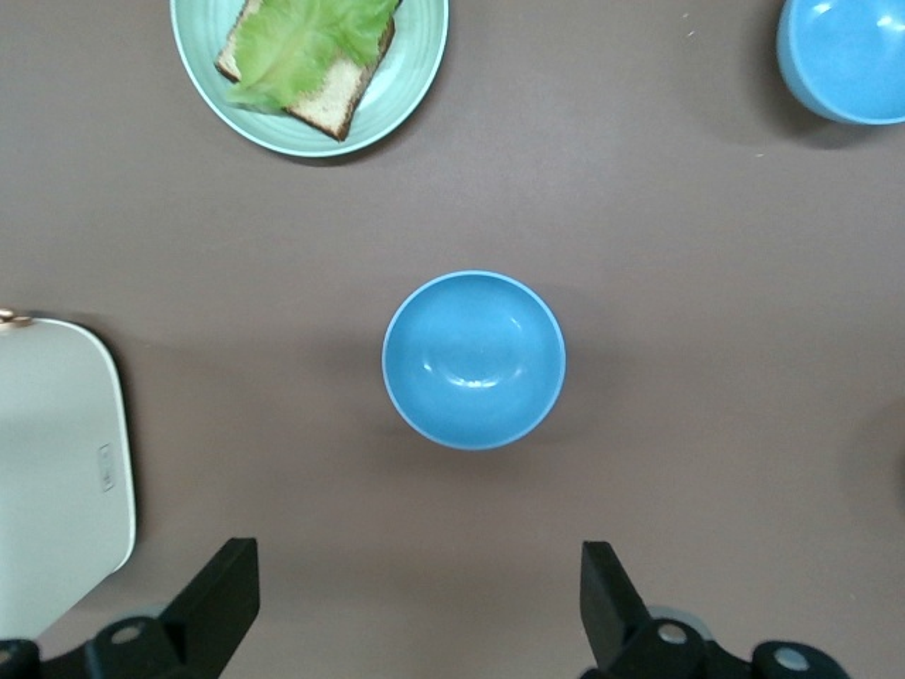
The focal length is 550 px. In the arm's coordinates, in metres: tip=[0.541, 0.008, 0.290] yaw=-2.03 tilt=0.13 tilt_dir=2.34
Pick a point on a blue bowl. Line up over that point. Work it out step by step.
Blue bowl: pixel (473, 345)
Going straight down, the gripper lands at: (459, 347)
Error right in the image ≈ 0.011 m
Error up in the image ≈ 0.001 m
Image right, in the arm's axes = (cos(yaw), sin(yaw)) = (cos(-2.03), sin(-2.03)) = (-0.443, -0.896)
Image up, in the arm's axes = (-sin(yaw), cos(yaw)) = (0.896, -0.443)
Move = error right × image right + error up × image up = 0.011 × (-0.443, -0.896) + 0.001 × (0.896, -0.443) = (-0.004, -0.010) m
Target = tip + move = (0.541, 0.008) + (-0.004, -0.010) = (0.537, -0.002) m
Length of the move = √((-0.004)² + (-0.010)²) = 0.011 m
Lined up to begin with (within 0.02 m)? 0.011 < 0.02, so yes
